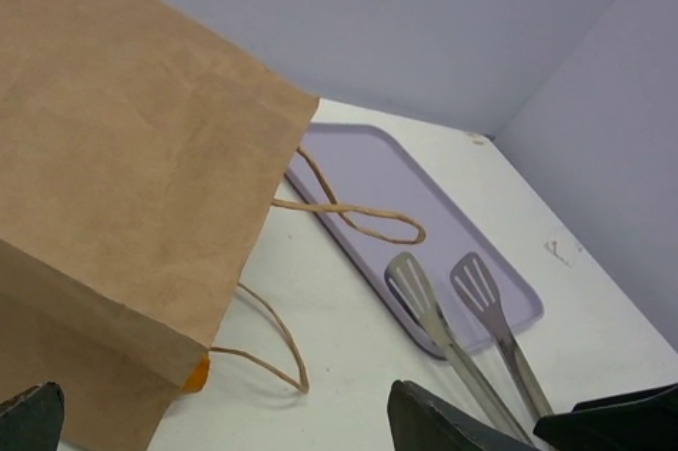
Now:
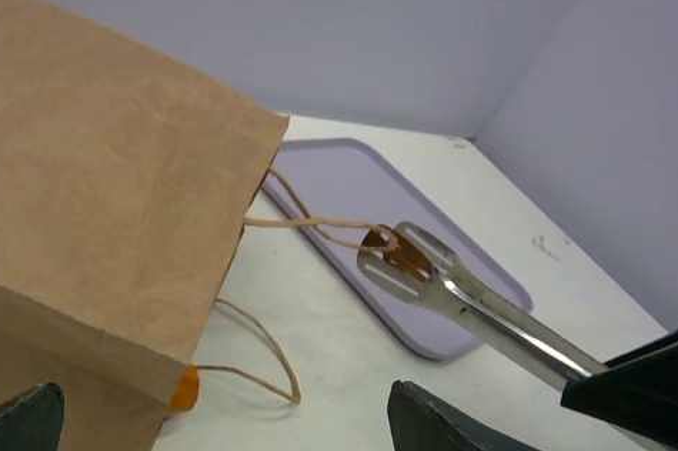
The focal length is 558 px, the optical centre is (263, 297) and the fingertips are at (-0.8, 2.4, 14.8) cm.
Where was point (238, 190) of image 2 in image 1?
[267, 169]
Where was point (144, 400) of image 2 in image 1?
[156, 380]
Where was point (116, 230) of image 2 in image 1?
[139, 200]
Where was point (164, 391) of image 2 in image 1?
[179, 373]
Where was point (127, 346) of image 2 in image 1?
[146, 323]
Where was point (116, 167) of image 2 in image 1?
[142, 134]
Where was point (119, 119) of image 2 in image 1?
[147, 83]
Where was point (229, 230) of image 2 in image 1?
[256, 209]
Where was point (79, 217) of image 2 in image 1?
[102, 183]
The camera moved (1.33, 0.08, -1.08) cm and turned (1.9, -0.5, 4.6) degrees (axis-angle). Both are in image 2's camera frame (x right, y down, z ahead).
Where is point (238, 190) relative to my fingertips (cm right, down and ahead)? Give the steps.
Same point in image 1: (267, 169)
Lens distortion: small
Without the rotation = (267, 169) rotated by (-1.9, 0.5, -4.6) degrees = (262, 188)
Shift in x = 262 - 238 = 24 px
Pixels from centre = 262 - 263 = -1 px
Depth = (focal length × move right - pixels from centre × move ahead) / shift = (558 × 1.33 - (-1) × (-1.08)) / 24 = (742.14 - 1.08) / 24 = 741.06 / 24 = 30.9 cm
Right of the camera = (x - centre x) × depth / focal length = (238 - 263) × 30.9 / 558 = -1.4 cm
Down from the camera = (y - centre y) × depth / focal length = (190 - 297) × 30.9 / 558 = -5.9 cm
Offset = (right, down, depth) - fingertips = (-1.4, -5.9, 30.9) - (-0.8, 2.4, 14.8) = (-0.6, -8.3, 16.1) cm
Would closing now pinch that exact spot? no
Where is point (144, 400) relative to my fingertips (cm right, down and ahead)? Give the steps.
Same point in image 1: (156, 380)
Lens distortion: small
Without the rotation = (156, 380) rotated by (-1.9, 0.5, -4.6) degrees = (168, 407)
Shift in x = 168 - 144 = 24 px
Pixels from centre = 168 - 263 = -95 px
Depth = (focal length × move right - pixels from centre × move ahead) / shift = (558 × 1.33 - (-95) × (-1.08)) / 24 = (742.14 - 102.6) / 24 = 639.54 / 24 = 26.6 cm
Right of the camera = (x - centre x) × depth / focal length = (144 - 263) × 26.6 / 558 = -5.7 cm
Down from the camera = (y - centre y) × depth / focal length = (400 - 297) × 26.6 / 558 = 4.9 cm
Offset = (right, down, depth) - fingertips = (-5.7, 4.9, 26.6) - (-0.8, 2.4, 14.8) = (-4.9, 2.5, 11.8) cm
Would closing now pinch that exact spot? no
